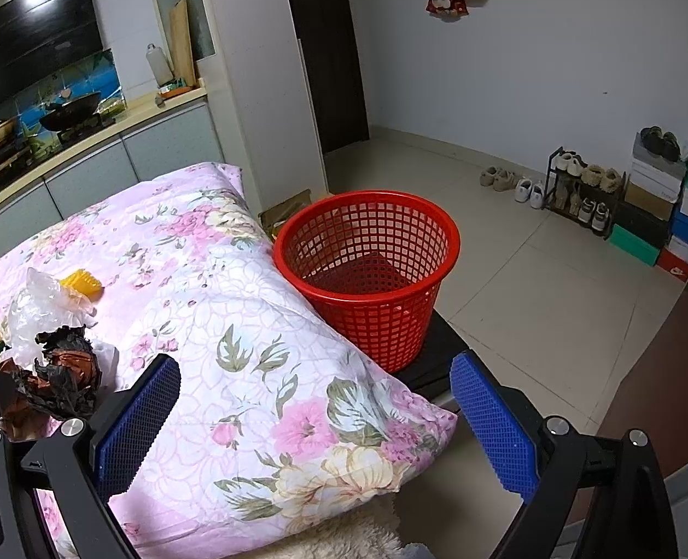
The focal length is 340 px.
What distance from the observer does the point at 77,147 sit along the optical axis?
2.924ft

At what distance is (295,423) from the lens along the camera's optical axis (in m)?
0.199

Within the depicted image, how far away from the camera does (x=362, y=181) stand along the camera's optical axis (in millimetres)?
1940

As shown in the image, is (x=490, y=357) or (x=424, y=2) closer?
(x=490, y=357)

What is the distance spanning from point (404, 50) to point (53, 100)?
2.120 m

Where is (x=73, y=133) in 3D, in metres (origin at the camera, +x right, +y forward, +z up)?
(-1.183, 1.021, 0.637)

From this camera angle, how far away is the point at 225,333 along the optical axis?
25.8cm

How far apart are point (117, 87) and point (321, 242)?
1654mm

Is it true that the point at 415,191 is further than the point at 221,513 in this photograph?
Yes

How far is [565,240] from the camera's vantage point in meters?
1.316

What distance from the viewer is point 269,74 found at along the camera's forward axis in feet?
3.319

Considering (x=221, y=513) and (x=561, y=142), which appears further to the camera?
(x=561, y=142)

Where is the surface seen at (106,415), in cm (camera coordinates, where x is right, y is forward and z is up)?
(-6.2, 6.8, -3.8)

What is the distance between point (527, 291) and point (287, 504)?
4.010 ft

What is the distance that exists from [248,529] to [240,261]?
0.795 ft

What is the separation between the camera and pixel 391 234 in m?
0.465

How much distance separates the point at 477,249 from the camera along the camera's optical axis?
135.2 cm
